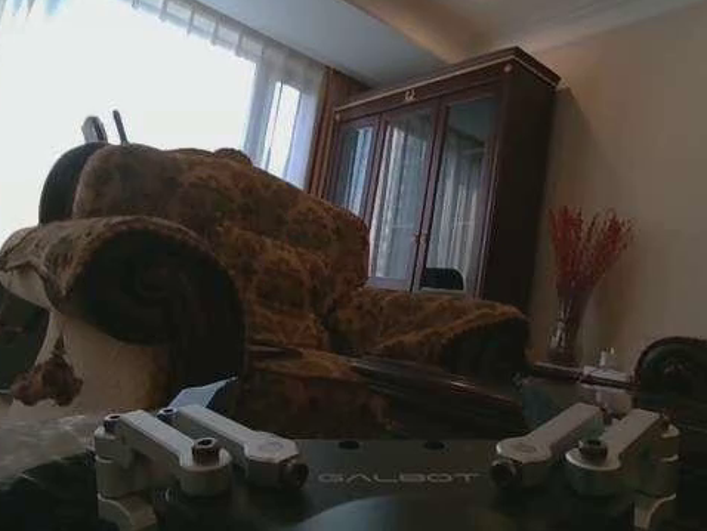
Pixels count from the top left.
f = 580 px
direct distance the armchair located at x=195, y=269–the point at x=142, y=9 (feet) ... 10
